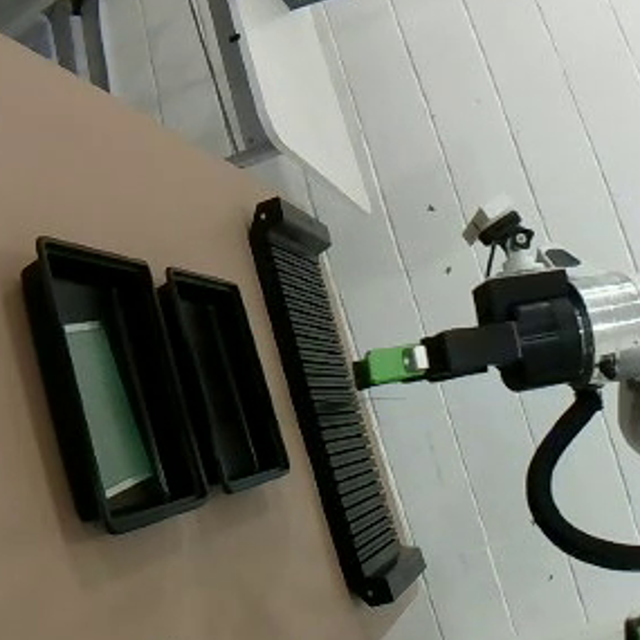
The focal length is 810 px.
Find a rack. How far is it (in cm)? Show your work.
Position in the image: (324, 387)
Edge pixels: (275, 199), (392, 602)
Apparent size = sqrt((392 - 275)^2 + (602 - 199)^2) = 420 px
True size: about 47.5 cm
Depth = focal length * true size / apparent size = 810 * 47.5 / 420 = 91.6 cm
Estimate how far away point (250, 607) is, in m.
0.65
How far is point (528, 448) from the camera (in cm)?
206.3
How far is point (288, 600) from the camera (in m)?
0.72
